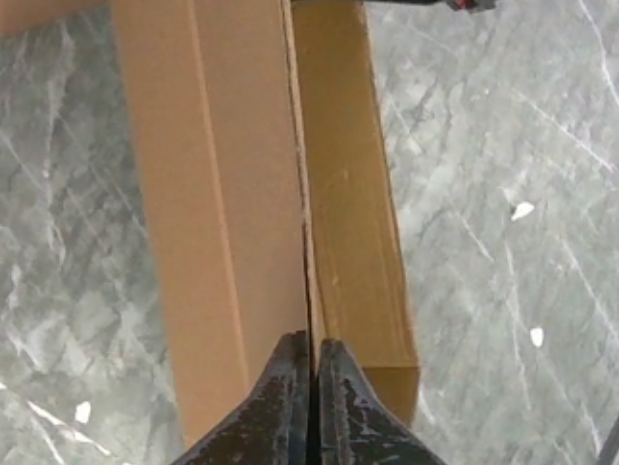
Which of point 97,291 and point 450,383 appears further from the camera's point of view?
point 450,383

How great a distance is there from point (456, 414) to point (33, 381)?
210 mm

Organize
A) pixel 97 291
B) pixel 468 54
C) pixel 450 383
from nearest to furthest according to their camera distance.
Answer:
pixel 97 291 → pixel 450 383 → pixel 468 54

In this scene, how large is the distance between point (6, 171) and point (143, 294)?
79 mm

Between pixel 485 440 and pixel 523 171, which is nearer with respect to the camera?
pixel 485 440

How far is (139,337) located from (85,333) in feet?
0.076

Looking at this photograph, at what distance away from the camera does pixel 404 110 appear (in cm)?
40.4

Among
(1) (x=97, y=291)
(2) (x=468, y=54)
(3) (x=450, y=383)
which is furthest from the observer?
(2) (x=468, y=54)

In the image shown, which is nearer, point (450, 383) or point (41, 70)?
point (41, 70)

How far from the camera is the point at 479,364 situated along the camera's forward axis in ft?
1.313

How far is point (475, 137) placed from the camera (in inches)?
16.48

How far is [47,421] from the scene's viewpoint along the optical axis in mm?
319

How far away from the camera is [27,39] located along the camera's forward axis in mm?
338

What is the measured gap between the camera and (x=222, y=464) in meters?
0.085

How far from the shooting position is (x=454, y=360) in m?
0.395

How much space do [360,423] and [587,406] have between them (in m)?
0.366

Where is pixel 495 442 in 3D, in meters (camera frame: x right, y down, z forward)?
(0.100, 0.113, 0.397)

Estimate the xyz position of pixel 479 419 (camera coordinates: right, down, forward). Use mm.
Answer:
(91, 100, 396)

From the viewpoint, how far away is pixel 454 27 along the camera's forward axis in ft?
1.385

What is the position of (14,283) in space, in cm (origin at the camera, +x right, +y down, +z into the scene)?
(-12.6, 2.2, 32.2)

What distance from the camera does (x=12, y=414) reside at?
0.314m

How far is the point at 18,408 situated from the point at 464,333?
22.2 centimetres

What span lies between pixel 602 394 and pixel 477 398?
86 millimetres
